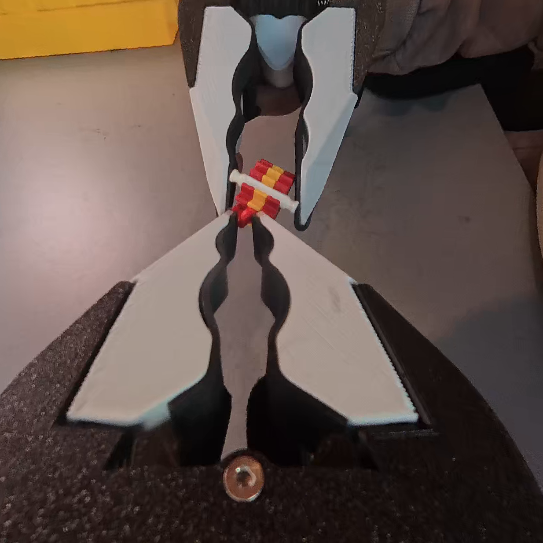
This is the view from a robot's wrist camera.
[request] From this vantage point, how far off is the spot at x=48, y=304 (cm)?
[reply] 23.8 cm.
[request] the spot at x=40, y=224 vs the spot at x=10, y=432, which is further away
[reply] The spot at x=40, y=224.
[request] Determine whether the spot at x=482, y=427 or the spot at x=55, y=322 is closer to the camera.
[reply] The spot at x=482, y=427.
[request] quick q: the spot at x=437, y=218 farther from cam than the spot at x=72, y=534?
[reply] Yes.
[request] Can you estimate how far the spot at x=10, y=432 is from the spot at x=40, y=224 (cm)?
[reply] 26.5 cm.
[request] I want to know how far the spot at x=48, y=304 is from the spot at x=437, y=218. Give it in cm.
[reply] 27.4 cm.
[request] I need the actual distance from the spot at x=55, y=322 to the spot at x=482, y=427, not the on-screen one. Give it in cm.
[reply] 24.5 cm.
